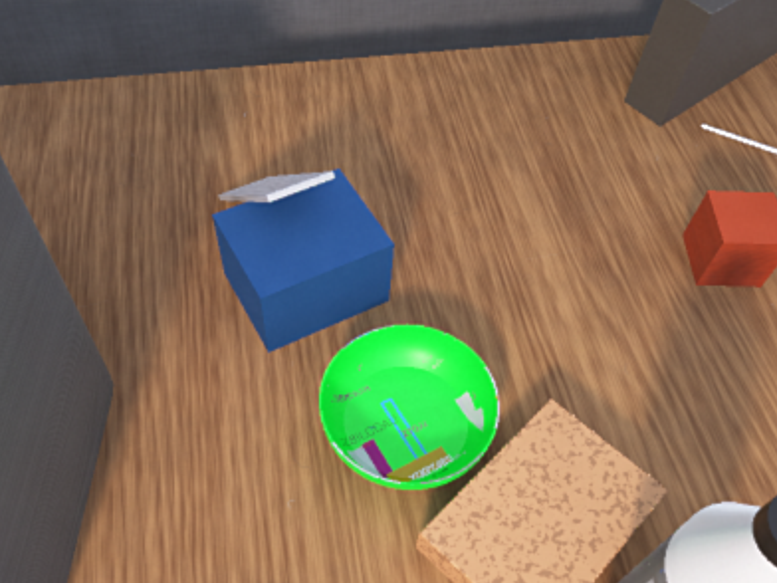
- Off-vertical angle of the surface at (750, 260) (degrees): 0 deg
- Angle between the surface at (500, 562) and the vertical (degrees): 90 deg
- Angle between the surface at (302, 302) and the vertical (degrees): 0 deg
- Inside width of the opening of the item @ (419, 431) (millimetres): 108 millimetres
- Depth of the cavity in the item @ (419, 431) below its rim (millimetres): 28 millimetres
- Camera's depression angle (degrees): 53 deg
